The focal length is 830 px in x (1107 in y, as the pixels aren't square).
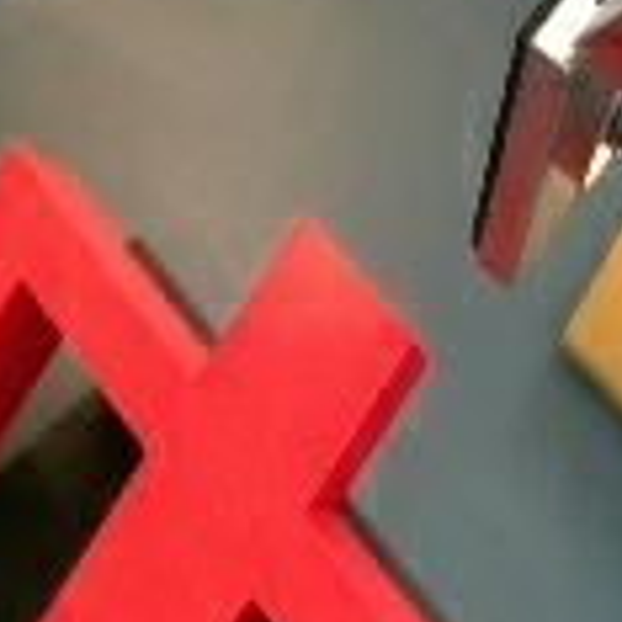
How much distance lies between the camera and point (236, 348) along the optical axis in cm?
16.6

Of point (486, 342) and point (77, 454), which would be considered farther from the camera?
point (486, 342)

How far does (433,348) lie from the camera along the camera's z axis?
11.16 inches

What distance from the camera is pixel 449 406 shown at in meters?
0.273

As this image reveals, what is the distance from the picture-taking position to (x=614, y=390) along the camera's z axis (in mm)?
286

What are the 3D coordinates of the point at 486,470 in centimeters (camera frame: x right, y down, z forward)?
(5.5, 3.7, 26.6)

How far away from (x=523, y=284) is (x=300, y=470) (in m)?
0.169

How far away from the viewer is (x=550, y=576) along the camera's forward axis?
0.254 meters

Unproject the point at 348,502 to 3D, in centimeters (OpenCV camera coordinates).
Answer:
(1.1, 4.2, 24.9)

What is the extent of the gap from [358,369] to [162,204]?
5.60 inches

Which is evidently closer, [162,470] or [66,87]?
[162,470]

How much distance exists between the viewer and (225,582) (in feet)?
0.531

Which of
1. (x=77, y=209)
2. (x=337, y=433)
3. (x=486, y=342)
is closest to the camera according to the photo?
(x=337, y=433)

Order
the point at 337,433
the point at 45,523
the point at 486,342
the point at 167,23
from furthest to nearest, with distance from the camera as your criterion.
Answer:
the point at 167,23, the point at 486,342, the point at 45,523, the point at 337,433

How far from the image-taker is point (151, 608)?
0.541 ft

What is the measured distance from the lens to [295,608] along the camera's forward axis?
158 mm

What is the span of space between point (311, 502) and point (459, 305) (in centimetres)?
14.8

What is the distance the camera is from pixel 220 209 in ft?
0.950

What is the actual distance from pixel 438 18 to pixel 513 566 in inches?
7.74

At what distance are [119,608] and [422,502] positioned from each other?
0.114m

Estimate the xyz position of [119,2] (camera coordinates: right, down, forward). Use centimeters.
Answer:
(-7.8, -9.4, 32.7)

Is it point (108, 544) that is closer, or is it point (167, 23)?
point (108, 544)
